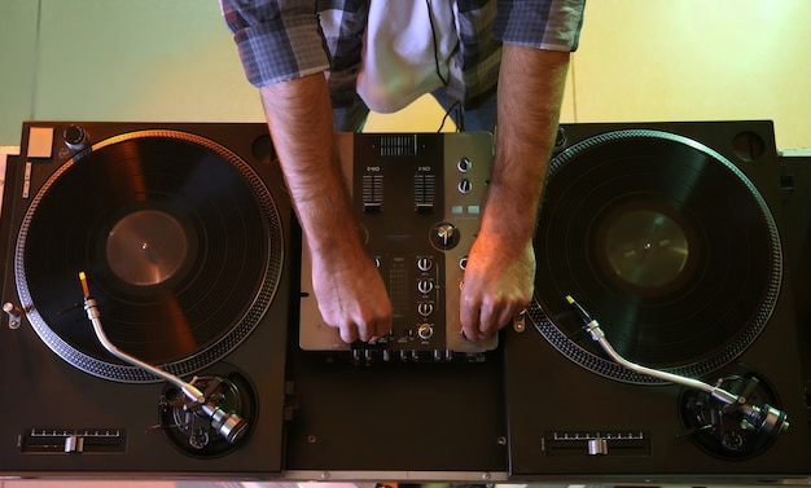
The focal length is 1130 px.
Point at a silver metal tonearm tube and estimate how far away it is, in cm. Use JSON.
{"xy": [750, 410], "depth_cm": 129.0}
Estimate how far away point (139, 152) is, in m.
1.417
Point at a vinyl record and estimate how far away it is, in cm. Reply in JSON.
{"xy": [149, 253], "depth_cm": 137.9}
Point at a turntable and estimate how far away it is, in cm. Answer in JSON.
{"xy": [660, 313], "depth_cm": 135.0}
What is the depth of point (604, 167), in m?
1.405
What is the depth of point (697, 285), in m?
1.360
